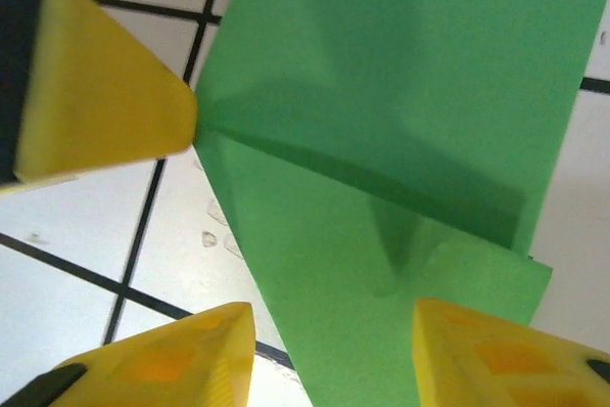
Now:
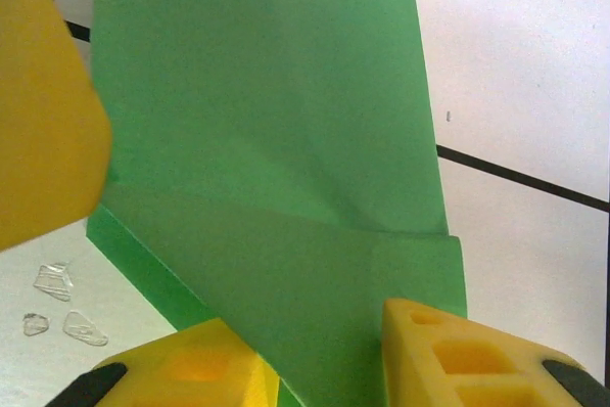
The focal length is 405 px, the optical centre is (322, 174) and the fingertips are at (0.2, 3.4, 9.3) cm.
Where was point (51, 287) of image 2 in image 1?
[217, 215]
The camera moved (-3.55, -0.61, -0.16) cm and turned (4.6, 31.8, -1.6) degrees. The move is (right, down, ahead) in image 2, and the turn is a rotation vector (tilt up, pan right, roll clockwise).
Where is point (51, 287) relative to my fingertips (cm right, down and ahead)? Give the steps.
Same point in image 1: (217, 215)
Lens distortion: small
With the camera's turn undone = (217, 215) rotated by (-4.6, -31.8, 1.6) degrees = (-109, 265)
Parallax in x = -109 - 51 = -160 px
Pixels from centre = -109 - 322 = -431 px
Depth = (focal length × move right - pixels from centre × move ahead) / parallax = (405 × (-3.55) - (-431) × (-0.16)) / (-160) = (-1437.75 - 68.96) / (-160) = -1506.71 / (-160) = 9.4 cm
Right of the camera = (x - centre x) × depth / focal length = (51 - 322) × 9.4 / 405 = -6.3 cm
Down from the camera = (y - centre y) × depth / focal length = (287 - 174) × 9.4 / 405 = 2.6 cm
From the fingertips = (right, down, depth) - fingertips = (-6.3, 2.6, 9.4) - (0.2, 3.4, 9.3) = (-6.5, -0.8, 0.1) cm
Between the fingers? no
